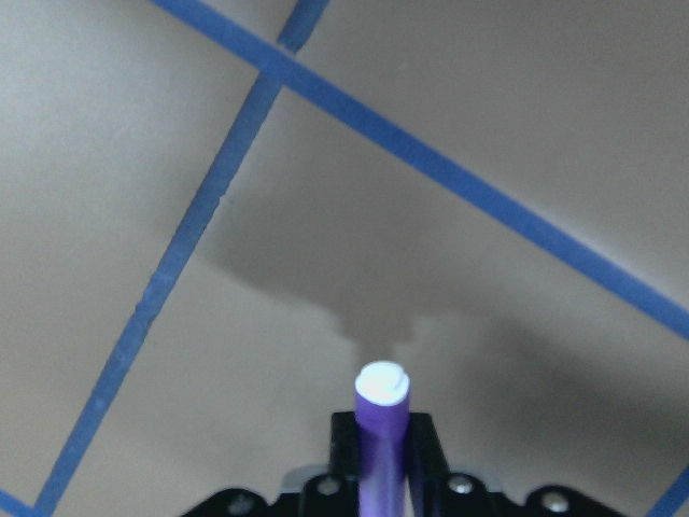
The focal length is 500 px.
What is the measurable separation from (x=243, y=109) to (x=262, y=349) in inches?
3.95

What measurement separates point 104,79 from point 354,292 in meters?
0.131

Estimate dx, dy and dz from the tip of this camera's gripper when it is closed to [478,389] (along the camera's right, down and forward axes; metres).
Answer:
(0.044, -0.002, 0.053)

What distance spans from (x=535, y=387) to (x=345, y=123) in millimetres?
136

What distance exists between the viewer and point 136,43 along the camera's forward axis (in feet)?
0.635

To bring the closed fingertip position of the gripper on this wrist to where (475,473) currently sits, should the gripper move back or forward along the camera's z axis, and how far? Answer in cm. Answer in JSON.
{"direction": "back", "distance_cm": 4.3}

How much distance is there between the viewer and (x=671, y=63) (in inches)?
7.22

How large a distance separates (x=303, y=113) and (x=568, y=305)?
0.132m

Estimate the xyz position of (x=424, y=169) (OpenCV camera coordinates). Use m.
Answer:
(0.030, -0.035, 0.197)

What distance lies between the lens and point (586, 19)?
18.2 cm

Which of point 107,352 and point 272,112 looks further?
point 107,352

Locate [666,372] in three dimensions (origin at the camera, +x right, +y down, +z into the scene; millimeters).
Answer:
(133, 48, 207)

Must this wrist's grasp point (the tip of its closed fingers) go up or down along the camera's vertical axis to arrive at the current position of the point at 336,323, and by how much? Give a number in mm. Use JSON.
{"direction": "up", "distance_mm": 31}

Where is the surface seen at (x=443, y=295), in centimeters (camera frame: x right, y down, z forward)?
(3.9, 1.6, 20.6)

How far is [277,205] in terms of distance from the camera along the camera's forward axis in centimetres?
20.3

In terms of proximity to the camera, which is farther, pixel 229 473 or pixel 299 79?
pixel 229 473

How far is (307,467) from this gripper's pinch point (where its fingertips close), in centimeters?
8.0

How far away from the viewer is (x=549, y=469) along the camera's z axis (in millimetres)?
219

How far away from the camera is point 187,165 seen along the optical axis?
20.2 centimetres

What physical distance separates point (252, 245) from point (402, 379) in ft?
0.302

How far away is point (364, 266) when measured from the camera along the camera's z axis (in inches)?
8.10

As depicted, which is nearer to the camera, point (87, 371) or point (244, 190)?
point (244, 190)

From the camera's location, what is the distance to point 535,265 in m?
0.201

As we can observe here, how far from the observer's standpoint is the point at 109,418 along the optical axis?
0.743 ft

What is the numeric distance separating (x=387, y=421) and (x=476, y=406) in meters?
0.085
